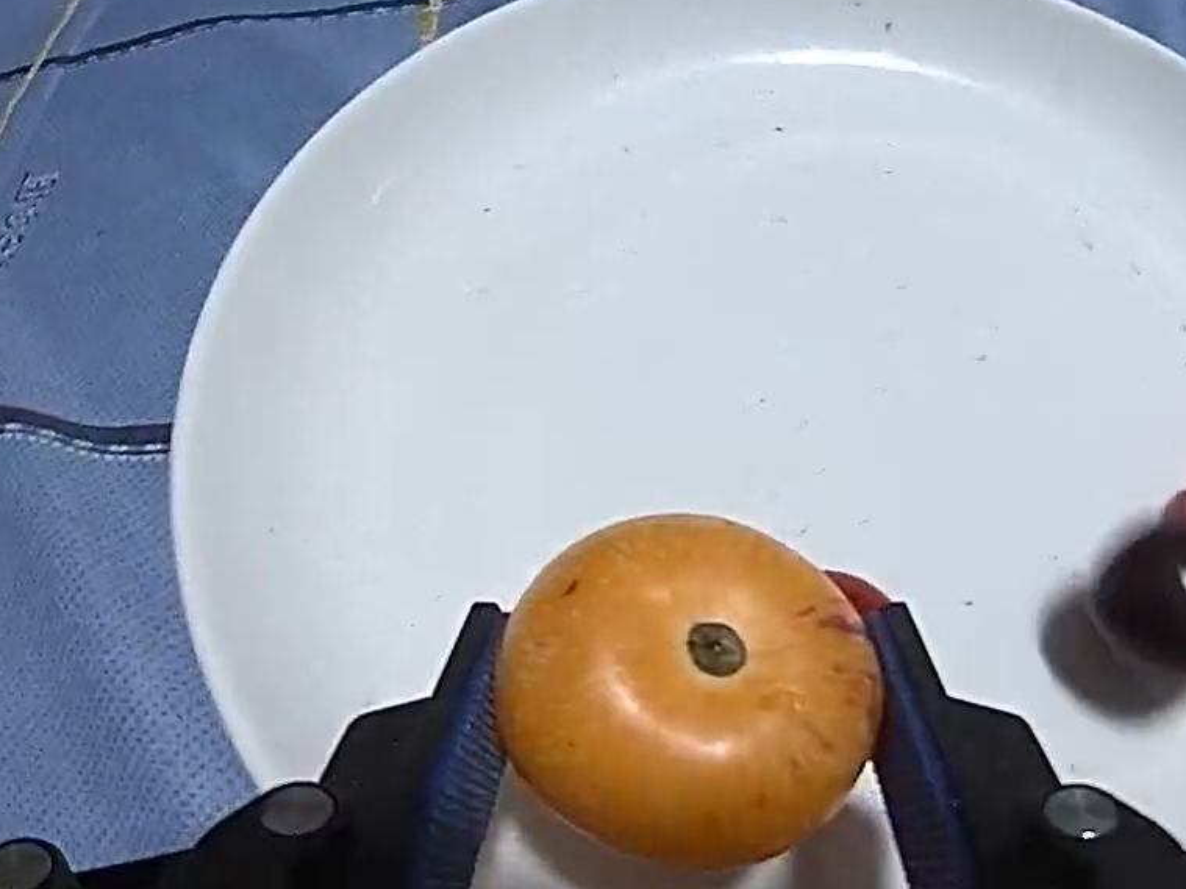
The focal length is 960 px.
**Question:** Tell me how wide the orange fruit at (x=691, y=689) is. In millimetres, please.
**Answer:** 42 mm

**Question:** What's the camera depth reading for the white plate at (x=827, y=114)? In millimetres, please.
**Answer:** 235 mm

**Question:** What distance separates the orange fruit at (x=691, y=689) from the camera? In millimetres, please.
**Answer:** 96 mm

